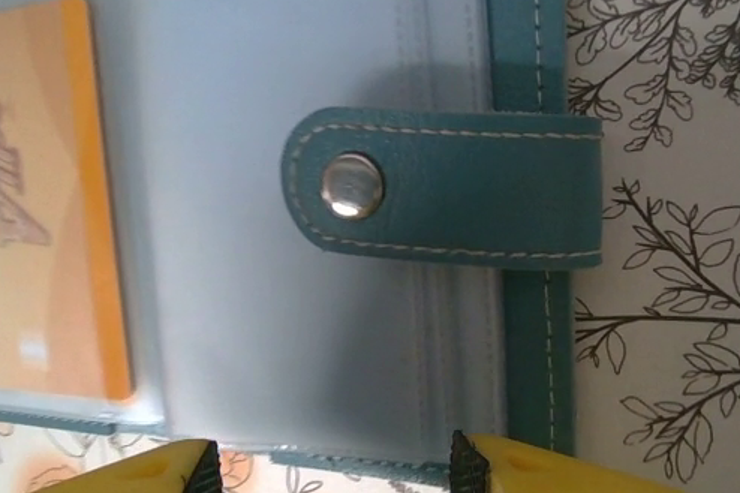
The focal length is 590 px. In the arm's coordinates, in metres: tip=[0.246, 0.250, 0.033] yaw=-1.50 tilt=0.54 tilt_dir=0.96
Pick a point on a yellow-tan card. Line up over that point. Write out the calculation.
Yellow-tan card: pixel (0, 80)
Where the gripper would land: (364, 433)
Error right in the picture ≈ -0.081 m
Error up in the picture ≈ 0.068 m
Picture right, in the arm's axes = (cos(yaw), sin(yaw)) = (cos(-1.50), sin(-1.50)) = (0.071, -0.997)
Picture up, in the arm's axes = (-sin(yaw), cos(yaw)) = (0.997, 0.071)
Move = error right × picture right + error up × picture up = -0.081 × (0.071, -0.997) + 0.068 × (0.997, 0.071) = (0.062, 0.086) m
New position = tip + move = (0.246, 0.250) + (0.062, 0.086) = (0.308, 0.336) m
Distance to move = √(0.062² + 0.086²) = 0.106 m
Lined up before the move (within 0.02 m)? 0.106 ≥ 0.02, so no
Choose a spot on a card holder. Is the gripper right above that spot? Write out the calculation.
Card holder: pixel (273, 45)
Where the gripper would land: (364, 433)
Error right in the picture ≈ -0.014 m
Error up in the picture ≈ 0.068 m
Picture right, in the arm's axes = (cos(yaw), sin(yaw)) = (cos(-1.50), sin(-1.50)) = (0.071, -0.997)
Picture up, in the arm's axes = (-sin(yaw), cos(yaw)) = (0.997, 0.071)
Move = error right × picture right + error up × picture up = -0.014 × (0.071, -0.997) + 0.068 × (0.997, 0.071) = (0.067, 0.019) m
New position = tip + move = (0.246, 0.250) + (0.067, 0.019) = (0.313, 0.269) m
Distance to move = √(0.067² + 0.019²) = 0.070 m
Lined up (within 0.02 m)? 0.070 ≥ 0.02, so no
